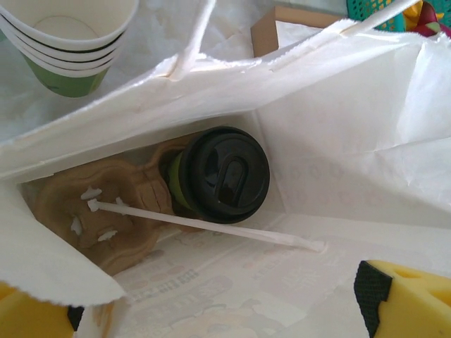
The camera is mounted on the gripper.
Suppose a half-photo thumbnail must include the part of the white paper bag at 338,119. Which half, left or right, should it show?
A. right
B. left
A
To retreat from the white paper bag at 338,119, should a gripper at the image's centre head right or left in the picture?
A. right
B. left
B
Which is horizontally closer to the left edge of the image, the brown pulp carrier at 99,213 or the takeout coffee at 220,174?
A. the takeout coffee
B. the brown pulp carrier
B
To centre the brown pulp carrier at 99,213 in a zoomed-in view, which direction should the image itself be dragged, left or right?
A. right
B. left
A
